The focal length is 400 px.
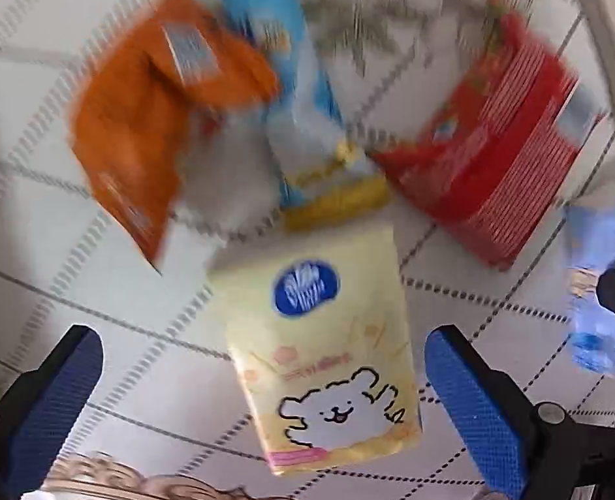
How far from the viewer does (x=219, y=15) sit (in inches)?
4.78

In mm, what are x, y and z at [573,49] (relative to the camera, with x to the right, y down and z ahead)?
(120, -82, 130)

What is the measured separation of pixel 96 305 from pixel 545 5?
0.738 feet

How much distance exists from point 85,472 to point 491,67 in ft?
0.857

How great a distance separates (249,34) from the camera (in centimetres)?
11.6

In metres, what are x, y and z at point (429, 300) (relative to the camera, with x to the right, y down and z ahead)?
(0.047, 0.020, 0.150)

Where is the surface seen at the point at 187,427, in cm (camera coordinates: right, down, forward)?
(-4.9, 7.7, 15.4)

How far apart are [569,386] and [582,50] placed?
0.533ft

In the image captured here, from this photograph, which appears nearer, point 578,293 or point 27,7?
point 27,7

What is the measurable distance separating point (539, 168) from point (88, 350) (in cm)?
16.7

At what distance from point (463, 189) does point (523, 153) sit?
1.22 inches

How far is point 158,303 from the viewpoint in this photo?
0.142 meters

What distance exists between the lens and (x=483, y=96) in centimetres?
13.2

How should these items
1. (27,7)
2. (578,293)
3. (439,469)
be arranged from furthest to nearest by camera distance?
(439,469) → (578,293) → (27,7)

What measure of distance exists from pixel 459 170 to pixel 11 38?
0.188m

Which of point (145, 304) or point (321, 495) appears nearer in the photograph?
point (145, 304)

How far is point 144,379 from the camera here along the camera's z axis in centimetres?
14.8

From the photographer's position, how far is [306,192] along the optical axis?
0.443 feet

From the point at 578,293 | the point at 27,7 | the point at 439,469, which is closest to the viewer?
the point at 27,7

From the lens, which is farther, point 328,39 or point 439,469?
point 439,469

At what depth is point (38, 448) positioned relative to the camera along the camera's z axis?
6.4cm

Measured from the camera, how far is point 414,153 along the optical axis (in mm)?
135

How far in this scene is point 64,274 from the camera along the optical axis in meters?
0.137
